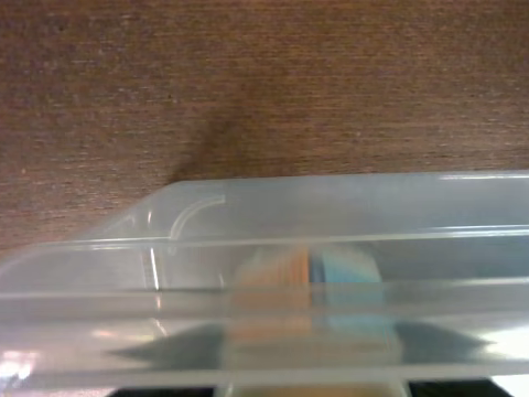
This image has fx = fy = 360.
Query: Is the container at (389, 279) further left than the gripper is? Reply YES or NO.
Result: NO
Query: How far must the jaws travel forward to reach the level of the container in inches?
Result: 1.7 inches
